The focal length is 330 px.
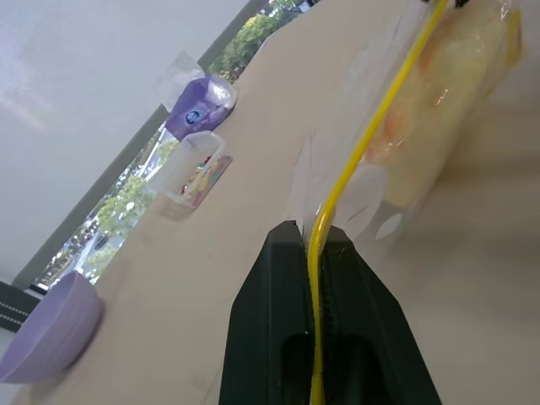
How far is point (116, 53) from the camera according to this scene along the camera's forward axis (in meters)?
0.65

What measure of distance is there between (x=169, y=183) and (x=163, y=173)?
0.02 meters

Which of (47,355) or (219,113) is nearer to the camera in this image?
(47,355)

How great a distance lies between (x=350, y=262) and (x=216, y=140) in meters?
0.36

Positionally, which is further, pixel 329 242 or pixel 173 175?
pixel 173 175

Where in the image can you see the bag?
[396, 126]

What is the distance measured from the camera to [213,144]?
418mm

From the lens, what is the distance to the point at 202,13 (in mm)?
754

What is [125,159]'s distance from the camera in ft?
2.19

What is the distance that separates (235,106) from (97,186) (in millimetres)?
327

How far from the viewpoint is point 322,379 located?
0.06m

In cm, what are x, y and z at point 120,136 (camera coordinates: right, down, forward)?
(-29.9, -13.3, 65.4)

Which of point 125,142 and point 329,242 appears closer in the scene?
point 329,242

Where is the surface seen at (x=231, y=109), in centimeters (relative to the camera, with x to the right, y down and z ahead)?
(-6.1, -14.6, 51.5)

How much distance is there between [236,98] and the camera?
0.53 m

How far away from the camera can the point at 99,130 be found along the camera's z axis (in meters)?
0.63

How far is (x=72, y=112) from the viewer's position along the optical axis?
0.61 metres

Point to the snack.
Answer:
(439, 92)

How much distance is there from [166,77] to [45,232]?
35.1cm
